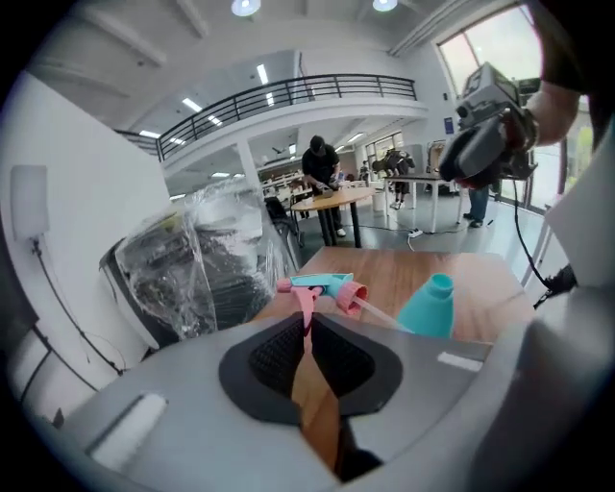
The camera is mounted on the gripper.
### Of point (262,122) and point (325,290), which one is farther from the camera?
point (262,122)

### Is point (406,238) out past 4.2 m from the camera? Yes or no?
no

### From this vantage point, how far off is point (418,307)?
0.12 m

